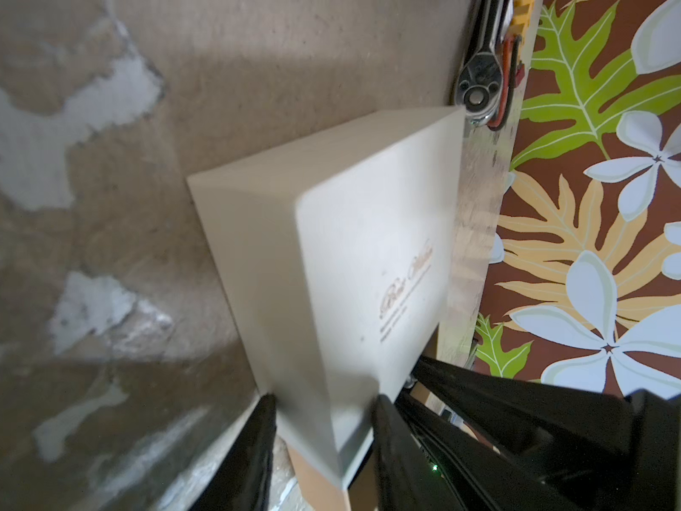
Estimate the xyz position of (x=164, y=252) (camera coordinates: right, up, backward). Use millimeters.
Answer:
(-41, 1, -65)

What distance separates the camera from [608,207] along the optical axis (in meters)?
0.47

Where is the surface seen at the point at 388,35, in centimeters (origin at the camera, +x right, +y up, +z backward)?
(2.0, 8.7, -12.0)

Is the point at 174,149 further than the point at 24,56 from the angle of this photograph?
Yes

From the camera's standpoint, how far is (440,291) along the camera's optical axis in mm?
132

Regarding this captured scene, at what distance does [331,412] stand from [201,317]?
0.04 metres

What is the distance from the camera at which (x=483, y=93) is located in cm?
18.0

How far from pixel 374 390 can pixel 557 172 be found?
560 millimetres

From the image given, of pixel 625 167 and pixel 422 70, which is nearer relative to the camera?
pixel 422 70

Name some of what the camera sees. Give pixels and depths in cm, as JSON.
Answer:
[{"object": "ratchet", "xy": [478, 84], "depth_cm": 18.2}]

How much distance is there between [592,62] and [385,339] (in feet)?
1.96

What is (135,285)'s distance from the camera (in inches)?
2.41

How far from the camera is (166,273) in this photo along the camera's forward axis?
0.217 ft

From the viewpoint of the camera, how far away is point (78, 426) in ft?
0.19

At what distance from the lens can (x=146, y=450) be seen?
71mm

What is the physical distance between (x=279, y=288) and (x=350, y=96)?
0.08m

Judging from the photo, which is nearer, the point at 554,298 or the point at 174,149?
the point at 174,149

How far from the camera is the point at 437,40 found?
0.522ft
